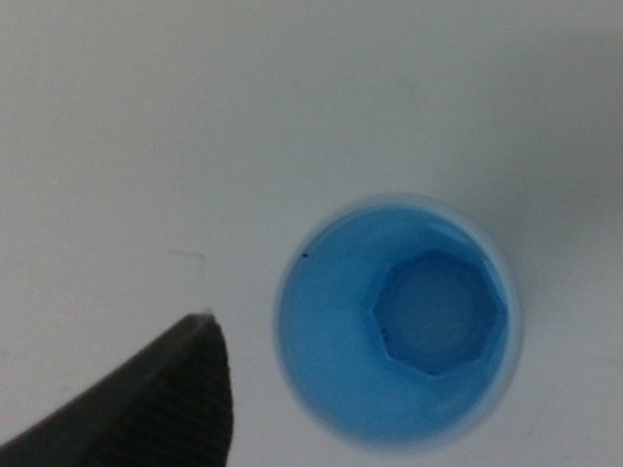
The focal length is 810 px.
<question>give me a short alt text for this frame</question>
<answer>Top-down view into an open container</answer>
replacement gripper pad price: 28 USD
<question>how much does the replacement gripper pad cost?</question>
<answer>The replacement gripper pad costs 28 USD.</answer>
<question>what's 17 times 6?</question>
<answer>17 times 6 is 102.</answer>
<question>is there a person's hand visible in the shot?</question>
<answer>No, there's no hand in view.</answer>
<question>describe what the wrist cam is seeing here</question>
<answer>A blue cup is seen from above, standing on a plain pale grey surface. A dark, blurry gripper part pokes in from the lower left. The image is soft, and the surface is otherwise mostly bare.</answer>
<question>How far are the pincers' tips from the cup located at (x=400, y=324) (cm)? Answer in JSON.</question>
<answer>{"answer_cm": 18.6}</answer>
